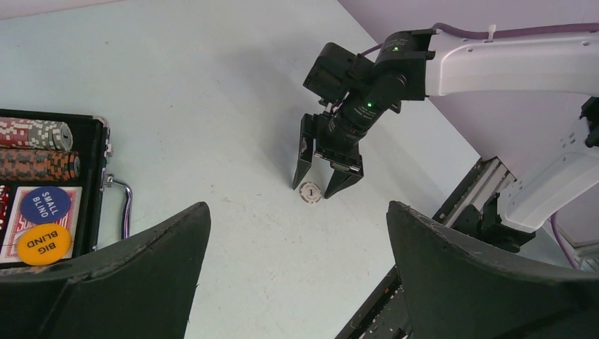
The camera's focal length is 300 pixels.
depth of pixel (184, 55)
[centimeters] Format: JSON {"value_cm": 57.1}
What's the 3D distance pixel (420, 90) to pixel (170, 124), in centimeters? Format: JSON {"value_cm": 38.5}
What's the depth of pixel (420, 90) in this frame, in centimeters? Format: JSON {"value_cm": 35.4}
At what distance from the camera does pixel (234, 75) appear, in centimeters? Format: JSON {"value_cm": 59.6}
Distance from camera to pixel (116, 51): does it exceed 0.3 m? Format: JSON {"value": true}
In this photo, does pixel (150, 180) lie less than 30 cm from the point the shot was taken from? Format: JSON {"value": false}
